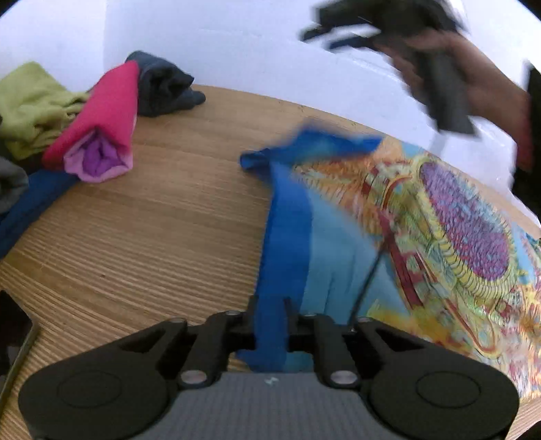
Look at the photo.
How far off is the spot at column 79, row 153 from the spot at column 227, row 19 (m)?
0.481

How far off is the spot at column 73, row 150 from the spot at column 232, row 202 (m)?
0.191

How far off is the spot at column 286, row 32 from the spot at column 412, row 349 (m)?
0.617

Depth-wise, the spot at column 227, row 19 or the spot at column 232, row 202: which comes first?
spot at column 232, row 202

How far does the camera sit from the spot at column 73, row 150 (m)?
0.210

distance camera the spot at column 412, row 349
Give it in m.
0.068

